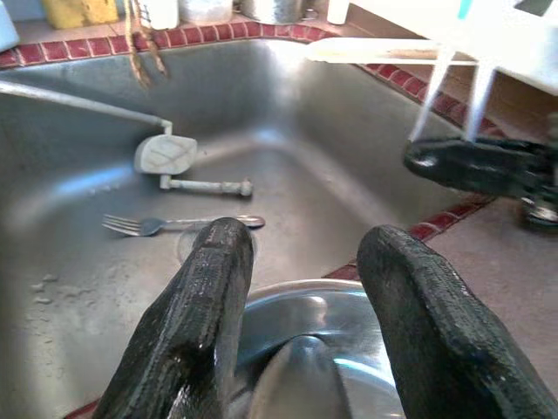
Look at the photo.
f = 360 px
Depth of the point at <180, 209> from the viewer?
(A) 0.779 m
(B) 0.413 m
(B)
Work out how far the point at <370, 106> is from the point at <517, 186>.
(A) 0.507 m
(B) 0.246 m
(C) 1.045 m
(B)
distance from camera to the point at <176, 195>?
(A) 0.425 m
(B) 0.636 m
(A)
